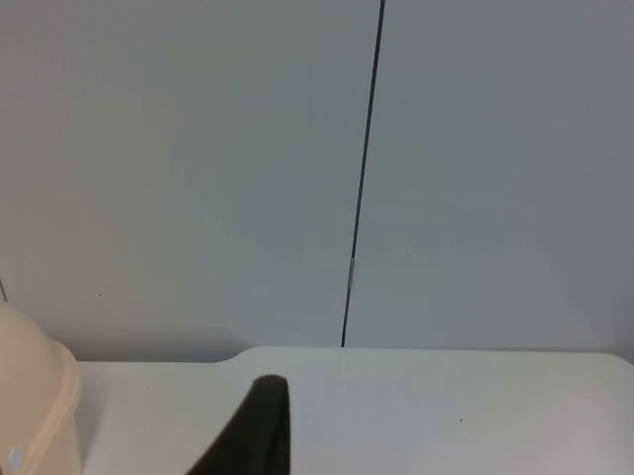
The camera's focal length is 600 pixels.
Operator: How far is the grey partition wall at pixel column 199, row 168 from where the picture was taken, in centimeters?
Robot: ~59.9 centimeters
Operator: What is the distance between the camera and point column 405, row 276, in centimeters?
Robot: ~69.9 centimeters
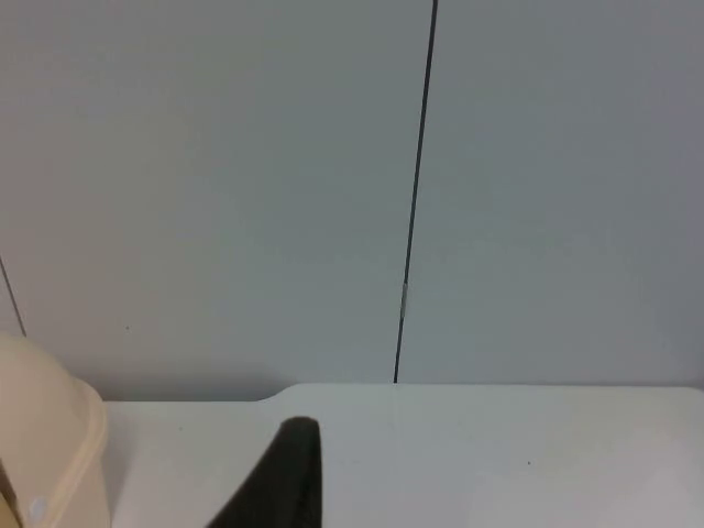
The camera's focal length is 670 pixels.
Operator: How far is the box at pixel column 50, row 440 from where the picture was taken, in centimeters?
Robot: ~47.6 centimeters
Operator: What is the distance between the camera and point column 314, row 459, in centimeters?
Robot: ~9.6 centimeters
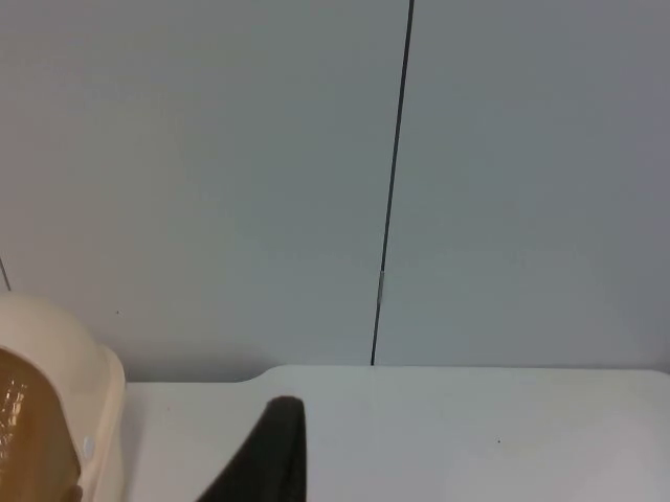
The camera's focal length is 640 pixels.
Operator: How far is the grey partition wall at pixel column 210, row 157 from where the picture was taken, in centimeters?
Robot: ~58.6 centimeters
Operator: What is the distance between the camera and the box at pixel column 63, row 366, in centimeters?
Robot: ~51.3 centimeters
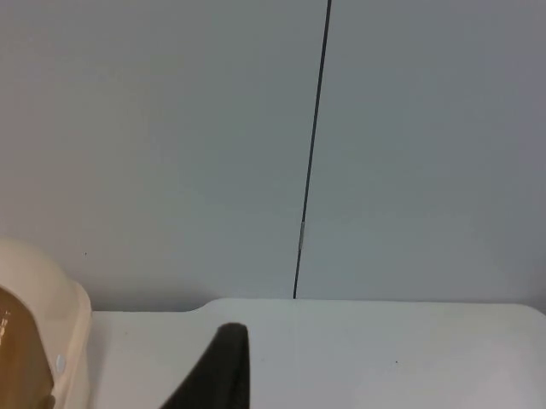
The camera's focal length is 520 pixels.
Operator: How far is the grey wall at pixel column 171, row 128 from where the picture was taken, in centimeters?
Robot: ~58.5 centimeters
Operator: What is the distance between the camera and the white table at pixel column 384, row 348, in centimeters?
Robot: ~70.4 centimeters
